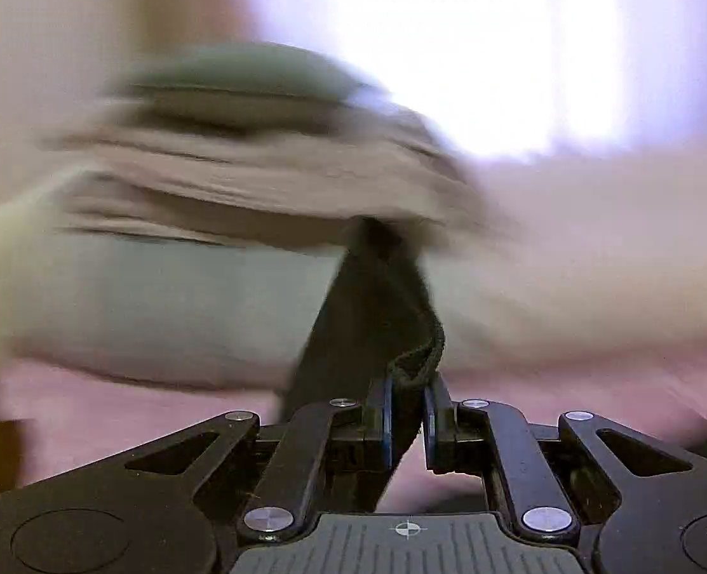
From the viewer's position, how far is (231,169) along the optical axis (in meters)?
0.604

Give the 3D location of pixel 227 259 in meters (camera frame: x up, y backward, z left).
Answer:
(0.035, -0.607, 0.167)

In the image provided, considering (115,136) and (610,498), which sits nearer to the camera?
(610,498)

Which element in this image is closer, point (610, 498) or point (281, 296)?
point (610, 498)

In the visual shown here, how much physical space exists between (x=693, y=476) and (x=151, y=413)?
0.630 meters

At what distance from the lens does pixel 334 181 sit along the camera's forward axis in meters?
0.570

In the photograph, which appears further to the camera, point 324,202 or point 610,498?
point 324,202

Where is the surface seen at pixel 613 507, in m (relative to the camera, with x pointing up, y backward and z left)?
(-0.034, -0.058, -0.038)

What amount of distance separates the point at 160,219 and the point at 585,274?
0.566 m

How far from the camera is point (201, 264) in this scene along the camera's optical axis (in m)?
0.610

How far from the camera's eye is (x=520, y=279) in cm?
49.3

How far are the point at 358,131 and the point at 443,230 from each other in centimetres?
18.2

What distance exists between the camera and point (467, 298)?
0.499 m

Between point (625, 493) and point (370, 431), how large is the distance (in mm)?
49

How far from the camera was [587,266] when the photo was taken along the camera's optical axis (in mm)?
477

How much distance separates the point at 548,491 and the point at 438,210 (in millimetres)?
489

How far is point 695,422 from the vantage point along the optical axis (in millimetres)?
371

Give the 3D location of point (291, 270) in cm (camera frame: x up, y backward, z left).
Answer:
(1.9, -57.8, 7.6)

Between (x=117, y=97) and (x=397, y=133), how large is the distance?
47.2 cm

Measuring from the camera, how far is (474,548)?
0.175 ft

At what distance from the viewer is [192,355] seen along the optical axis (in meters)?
0.568
